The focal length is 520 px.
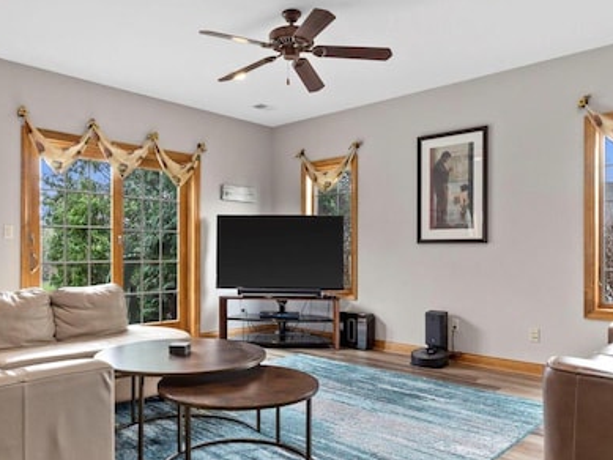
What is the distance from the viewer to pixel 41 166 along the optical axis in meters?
4.65

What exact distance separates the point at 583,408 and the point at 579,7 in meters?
2.61

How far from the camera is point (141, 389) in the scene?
262 cm

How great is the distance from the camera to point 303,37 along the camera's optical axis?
3.22m

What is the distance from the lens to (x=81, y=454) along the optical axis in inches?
69.6

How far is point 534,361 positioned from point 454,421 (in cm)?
156

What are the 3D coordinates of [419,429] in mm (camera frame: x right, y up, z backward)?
(699, -1235, -3305)

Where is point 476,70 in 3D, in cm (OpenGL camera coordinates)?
(153, 145, -477)

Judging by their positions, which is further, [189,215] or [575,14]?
[189,215]

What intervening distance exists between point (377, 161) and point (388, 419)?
308 centimetres

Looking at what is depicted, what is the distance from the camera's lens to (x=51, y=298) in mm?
3864

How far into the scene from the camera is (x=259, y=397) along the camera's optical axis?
2.32 m

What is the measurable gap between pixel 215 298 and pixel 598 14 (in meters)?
4.54

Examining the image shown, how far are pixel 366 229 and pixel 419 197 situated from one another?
29.9 inches

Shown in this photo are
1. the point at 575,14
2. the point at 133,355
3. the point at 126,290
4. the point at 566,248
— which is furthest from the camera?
the point at 126,290

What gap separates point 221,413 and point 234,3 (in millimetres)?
2725

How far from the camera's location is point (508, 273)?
4803mm

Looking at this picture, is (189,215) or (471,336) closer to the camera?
(471,336)

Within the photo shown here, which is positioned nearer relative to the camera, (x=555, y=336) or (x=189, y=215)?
(x=555, y=336)

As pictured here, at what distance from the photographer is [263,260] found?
5790 millimetres

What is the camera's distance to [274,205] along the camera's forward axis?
6882mm

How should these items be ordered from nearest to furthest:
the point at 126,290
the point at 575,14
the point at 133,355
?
the point at 133,355, the point at 575,14, the point at 126,290

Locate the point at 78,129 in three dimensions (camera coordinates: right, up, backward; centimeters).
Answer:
(-216, 95, -485)
